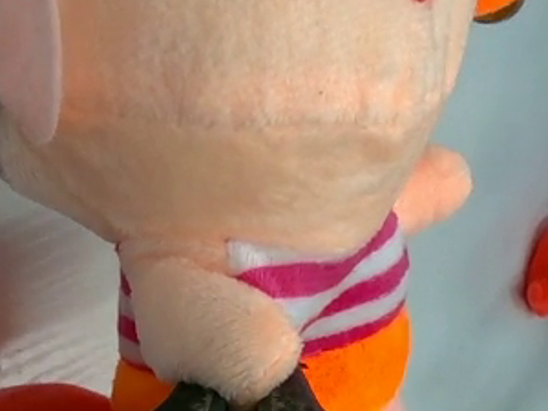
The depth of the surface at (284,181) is 11 cm.
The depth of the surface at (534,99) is 59 cm.
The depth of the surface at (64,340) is 23 cm.
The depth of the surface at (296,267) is 12 cm.
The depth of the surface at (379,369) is 16 cm.
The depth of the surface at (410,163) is 12 cm.
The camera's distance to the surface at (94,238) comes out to 24 cm.
